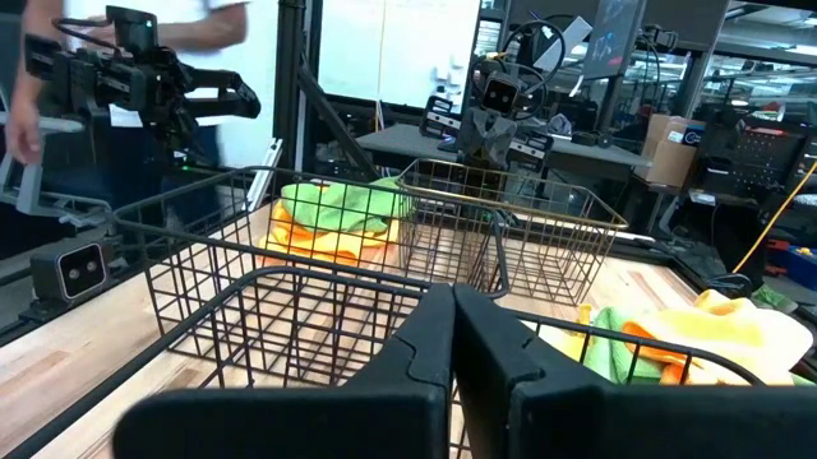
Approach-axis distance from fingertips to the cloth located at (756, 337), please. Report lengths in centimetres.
Roughly 24.8cm ahead of the tips.
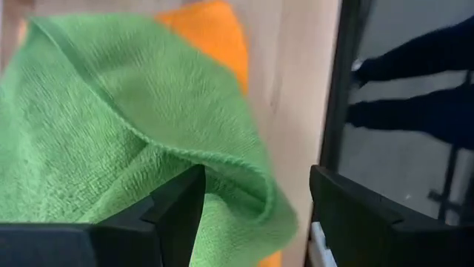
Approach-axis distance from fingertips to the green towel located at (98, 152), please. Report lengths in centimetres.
Roughly 2.0cm ahead of the tips.
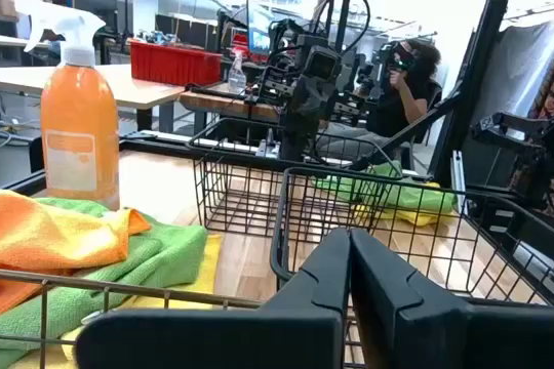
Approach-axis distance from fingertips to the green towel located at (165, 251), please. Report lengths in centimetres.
Roughly 19.4cm ahead of the tips.
